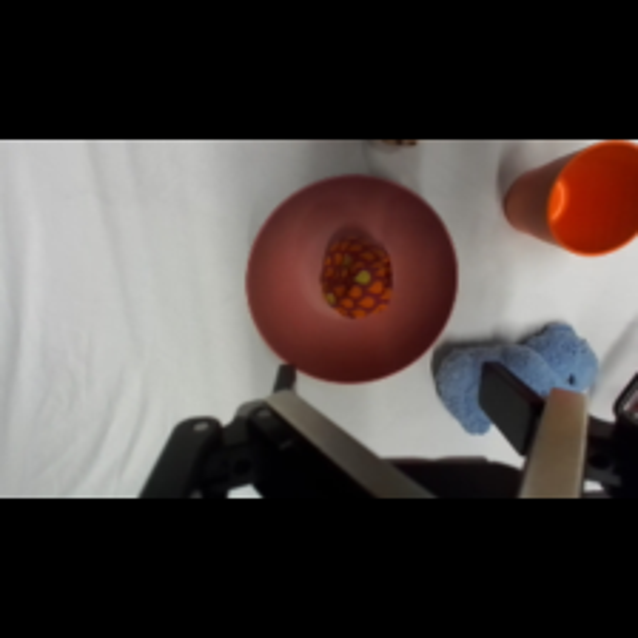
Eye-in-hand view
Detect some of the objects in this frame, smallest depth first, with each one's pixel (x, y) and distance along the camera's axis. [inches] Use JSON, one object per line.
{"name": "orange patterned ball", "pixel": [357, 274], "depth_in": 11.4}
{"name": "orange cup", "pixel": [585, 203], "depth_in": 11.5}
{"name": "blue plush toy", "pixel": [556, 357], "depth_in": 12.3}
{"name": "red bowl", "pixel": [286, 306], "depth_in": 12.6}

